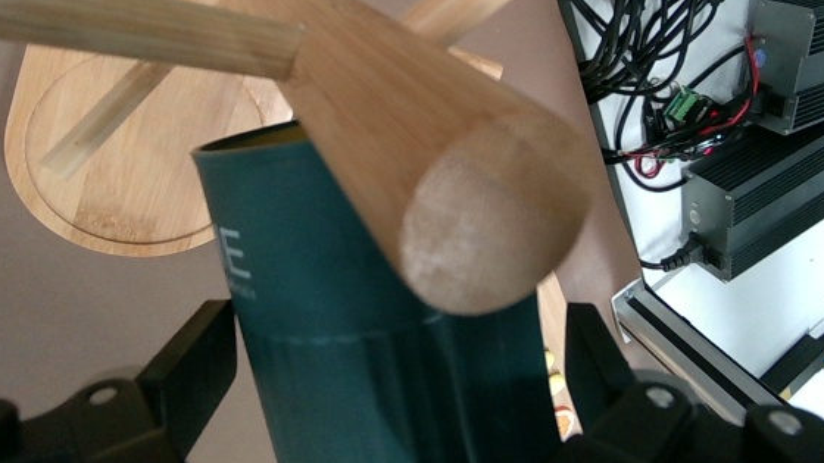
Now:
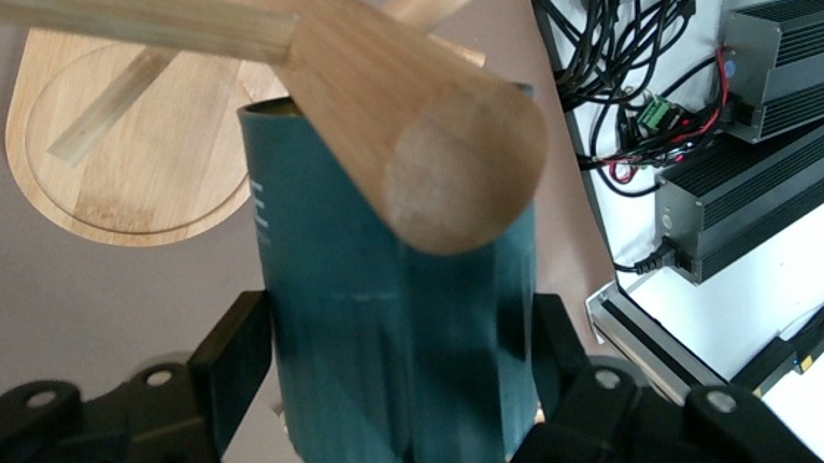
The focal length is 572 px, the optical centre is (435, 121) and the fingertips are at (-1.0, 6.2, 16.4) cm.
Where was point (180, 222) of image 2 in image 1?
[183, 232]
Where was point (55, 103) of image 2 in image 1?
[56, 108]
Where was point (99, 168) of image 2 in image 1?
[100, 175]
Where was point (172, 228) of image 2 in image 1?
[175, 238]
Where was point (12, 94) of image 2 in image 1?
[12, 98]
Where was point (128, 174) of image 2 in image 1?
[130, 182]
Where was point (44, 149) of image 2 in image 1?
[40, 158]
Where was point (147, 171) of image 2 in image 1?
[150, 179]
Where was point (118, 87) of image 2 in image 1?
[115, 96]
